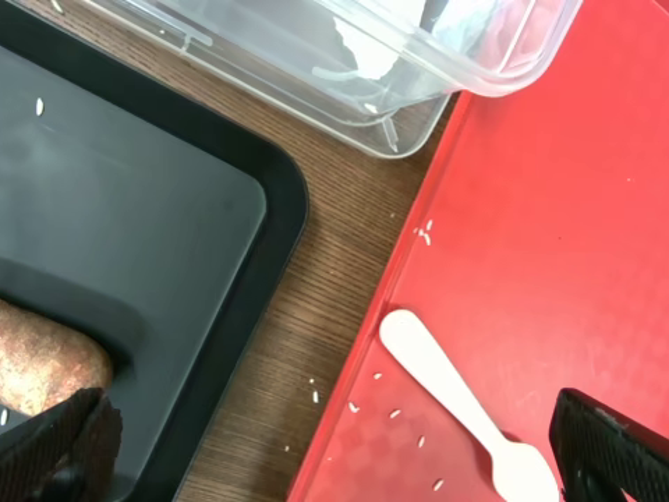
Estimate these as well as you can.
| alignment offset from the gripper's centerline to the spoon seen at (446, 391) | Right: 6.2 centimeters, down: 10.4 centimeters |
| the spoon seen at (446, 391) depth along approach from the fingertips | 11.7 centimeters |
